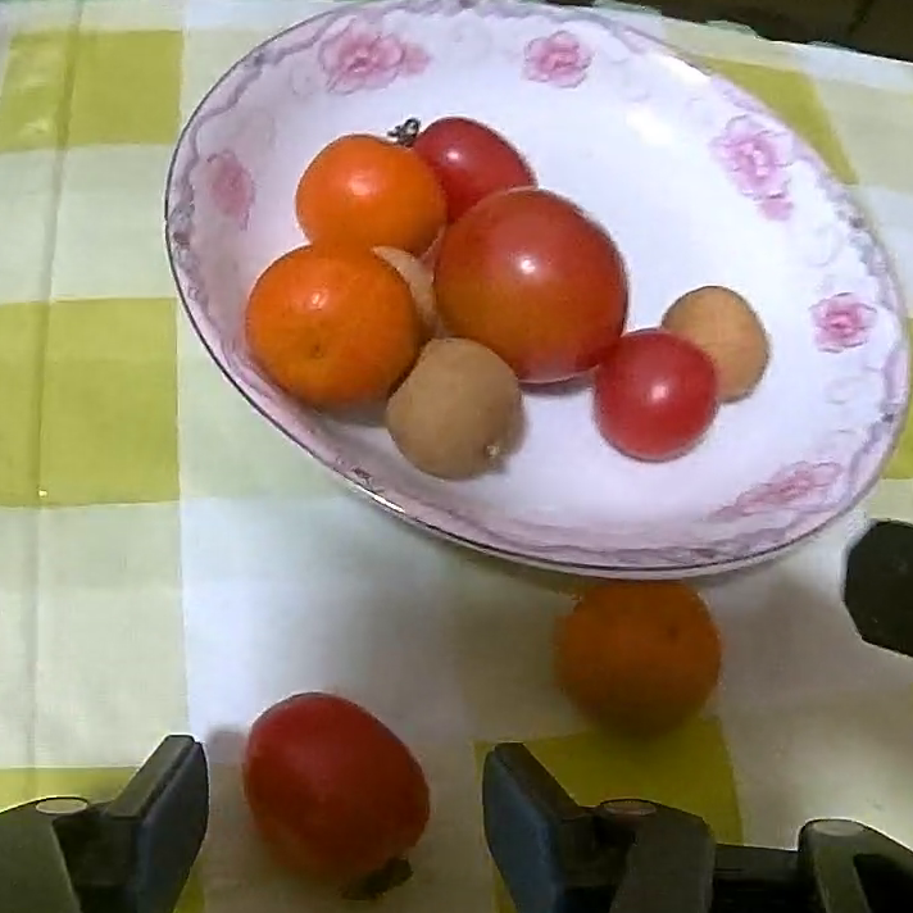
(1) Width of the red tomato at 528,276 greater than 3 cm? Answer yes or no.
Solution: yes
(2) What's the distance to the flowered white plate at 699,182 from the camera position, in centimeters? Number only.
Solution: 25.3
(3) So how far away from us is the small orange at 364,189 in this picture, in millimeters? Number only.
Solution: 206
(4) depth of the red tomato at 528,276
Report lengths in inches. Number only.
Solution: 7.5
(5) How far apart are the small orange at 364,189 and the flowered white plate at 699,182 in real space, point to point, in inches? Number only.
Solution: 4.4
